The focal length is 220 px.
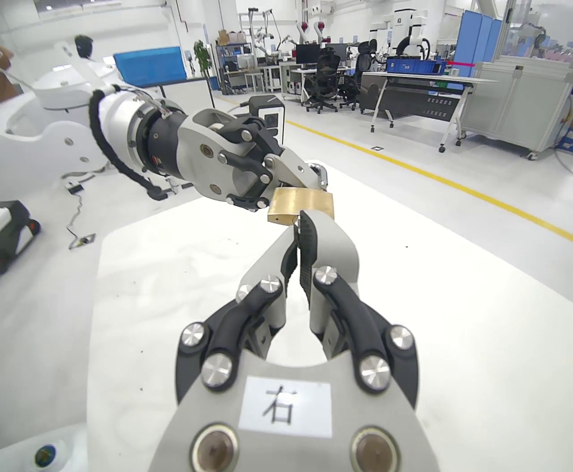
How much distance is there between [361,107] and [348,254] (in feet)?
14.926

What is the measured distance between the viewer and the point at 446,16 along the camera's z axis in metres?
4.523

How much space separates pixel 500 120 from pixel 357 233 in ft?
10.657

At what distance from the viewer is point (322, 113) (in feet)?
13.586

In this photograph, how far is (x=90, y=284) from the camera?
128.4 cm

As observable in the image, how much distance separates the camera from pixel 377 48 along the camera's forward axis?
3812mm

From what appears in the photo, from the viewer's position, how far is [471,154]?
224.3 centimetres

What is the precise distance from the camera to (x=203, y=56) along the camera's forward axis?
4.879 m

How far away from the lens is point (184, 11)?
4538 millimetres

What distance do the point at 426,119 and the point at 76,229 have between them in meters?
4.784

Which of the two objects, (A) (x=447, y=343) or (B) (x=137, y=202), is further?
(B) (x=137, y=202)

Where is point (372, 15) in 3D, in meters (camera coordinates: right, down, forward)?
(1.948, -4.961, 4.670)

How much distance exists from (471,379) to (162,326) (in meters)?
0.395

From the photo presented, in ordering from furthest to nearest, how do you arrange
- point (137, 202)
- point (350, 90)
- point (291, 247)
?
point (350, 90) → point (137, 202) → point (291, 247)

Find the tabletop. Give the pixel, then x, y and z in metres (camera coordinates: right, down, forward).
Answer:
[403, 290], at (0.164, 0.094, 0.303)

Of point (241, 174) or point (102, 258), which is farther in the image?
point (102, 258)

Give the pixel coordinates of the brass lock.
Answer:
(301, 205)

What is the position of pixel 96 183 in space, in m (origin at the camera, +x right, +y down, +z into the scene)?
(-2.487, -0.542, 2.564)

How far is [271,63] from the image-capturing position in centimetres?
512.7
